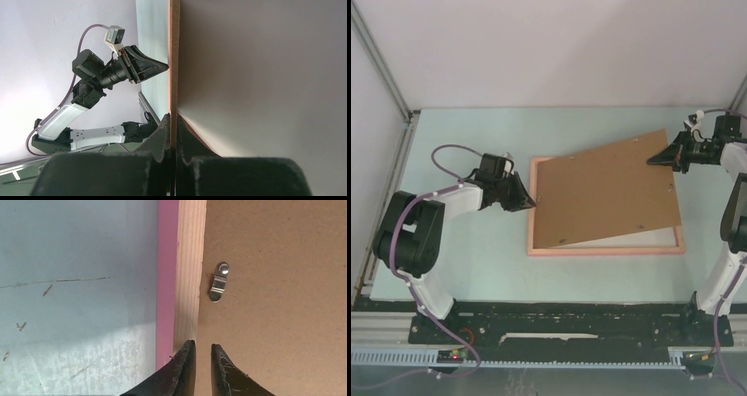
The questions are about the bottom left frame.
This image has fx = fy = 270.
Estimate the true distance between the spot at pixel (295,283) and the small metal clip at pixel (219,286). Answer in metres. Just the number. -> 0.054
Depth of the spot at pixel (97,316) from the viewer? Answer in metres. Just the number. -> 0.141
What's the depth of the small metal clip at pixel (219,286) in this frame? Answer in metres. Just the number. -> 0.163
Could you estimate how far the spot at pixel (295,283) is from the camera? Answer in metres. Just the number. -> 0.172
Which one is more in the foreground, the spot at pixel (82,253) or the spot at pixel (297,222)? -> spot at pixel (82,253)
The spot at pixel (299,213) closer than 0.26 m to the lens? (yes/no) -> yes
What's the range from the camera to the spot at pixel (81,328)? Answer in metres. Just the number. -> 0.139
